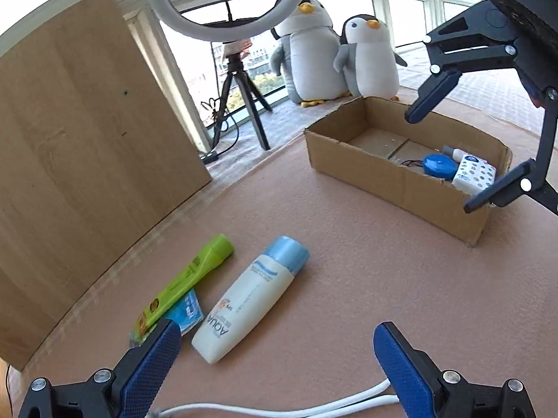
Input: To push the small blue packet at x=186, y=313 away from the blue cap at x=286, y=251, which side of the small blue packet at x=186, y=313 does my hand go on, right or left, from the camera's view?
Options: right | left
Output: right
Input: If the small blue packet at x=186, y=313 were nudged slightly to the right from the camera's view, would the small blue packet at x=186, y=313 and the blue cap at x=286, y=251 end up closer together or further apart?
Options: further apart | closer together
Output: closer together
